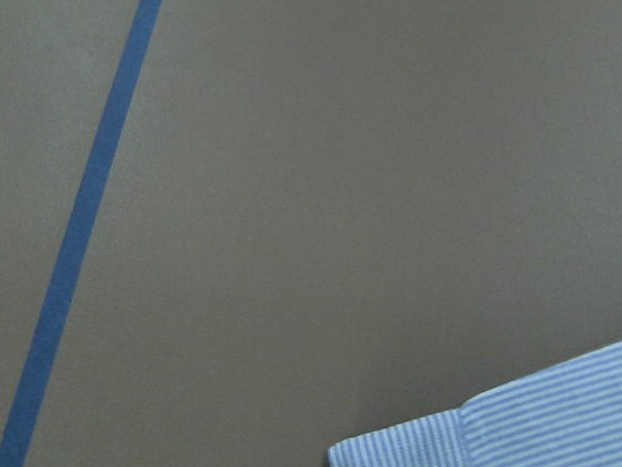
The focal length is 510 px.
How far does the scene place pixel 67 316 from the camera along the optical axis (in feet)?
0.613

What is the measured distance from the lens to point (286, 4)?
23.0cm

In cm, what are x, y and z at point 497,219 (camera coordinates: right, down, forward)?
(6.9, -0.5, 18.8)

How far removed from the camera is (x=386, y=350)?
0.174 metres

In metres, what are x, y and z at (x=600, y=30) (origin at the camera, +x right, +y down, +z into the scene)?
(0.121, -0.085, 0.213)

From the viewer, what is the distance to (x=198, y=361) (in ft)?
0.583

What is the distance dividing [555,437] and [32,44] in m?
0.261

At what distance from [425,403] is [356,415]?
0.076ft

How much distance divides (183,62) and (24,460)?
164 mm

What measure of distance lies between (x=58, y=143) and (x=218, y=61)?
7.4 cm

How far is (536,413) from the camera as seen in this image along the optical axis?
16.2 centimetres

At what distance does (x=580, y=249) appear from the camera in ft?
0.596

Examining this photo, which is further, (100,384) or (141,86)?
(141,86)

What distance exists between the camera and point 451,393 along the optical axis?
168 mm

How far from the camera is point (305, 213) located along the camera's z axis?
0.637 ft

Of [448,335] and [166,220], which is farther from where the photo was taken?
[166,220]

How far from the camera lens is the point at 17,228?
20.0cm

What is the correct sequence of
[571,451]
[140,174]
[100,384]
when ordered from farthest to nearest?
[140,174], [100,384], [571,451]

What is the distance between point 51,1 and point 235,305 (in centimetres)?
17.2

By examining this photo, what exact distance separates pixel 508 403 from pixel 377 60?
5.62 inches

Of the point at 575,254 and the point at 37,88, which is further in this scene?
the point at 37,88

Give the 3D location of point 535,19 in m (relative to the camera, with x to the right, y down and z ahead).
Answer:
(0.095, -0.091, 0.217)

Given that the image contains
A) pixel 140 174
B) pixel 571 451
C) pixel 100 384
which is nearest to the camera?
pixel 571 451
